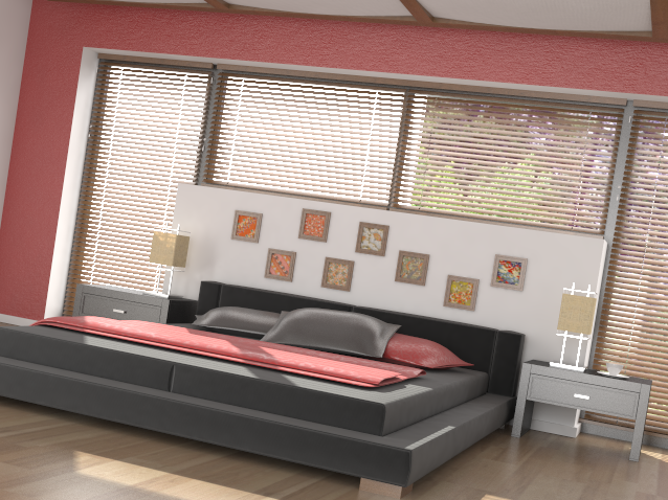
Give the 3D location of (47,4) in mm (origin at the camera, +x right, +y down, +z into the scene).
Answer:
(-2119, -1815, 7092)

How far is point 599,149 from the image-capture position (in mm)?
5784

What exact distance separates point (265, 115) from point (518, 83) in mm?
1853

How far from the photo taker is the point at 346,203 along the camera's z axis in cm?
634

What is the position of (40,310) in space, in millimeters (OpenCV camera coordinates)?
(-2166, 448, 6945)

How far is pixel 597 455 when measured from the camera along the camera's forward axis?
4924mm

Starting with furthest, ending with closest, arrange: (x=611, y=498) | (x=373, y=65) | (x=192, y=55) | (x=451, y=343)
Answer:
(x=192, y=55) → (x=373, y=65) → (x=451, y=343) → (x=611, y=498)

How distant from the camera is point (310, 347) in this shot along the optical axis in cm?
515

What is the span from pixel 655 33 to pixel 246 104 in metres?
2.88

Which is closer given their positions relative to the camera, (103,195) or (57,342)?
(57,342)

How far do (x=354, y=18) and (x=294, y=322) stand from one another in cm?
202

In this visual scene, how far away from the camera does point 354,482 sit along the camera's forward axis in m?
3.48

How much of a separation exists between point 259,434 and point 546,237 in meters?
2.73

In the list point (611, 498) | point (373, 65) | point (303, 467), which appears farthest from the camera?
point (373, 65)

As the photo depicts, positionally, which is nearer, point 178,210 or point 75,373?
point 75,373

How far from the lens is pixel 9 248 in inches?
279

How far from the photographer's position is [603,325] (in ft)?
18.9

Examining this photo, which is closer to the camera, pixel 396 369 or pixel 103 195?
pixel 396 369

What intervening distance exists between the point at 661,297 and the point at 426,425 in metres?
2.38

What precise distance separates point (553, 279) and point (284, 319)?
1643 millimetres

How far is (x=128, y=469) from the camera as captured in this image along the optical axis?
3.20m

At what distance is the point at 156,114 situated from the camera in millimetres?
6989

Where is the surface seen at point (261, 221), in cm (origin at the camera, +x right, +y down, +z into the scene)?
(-48, -19, 626)
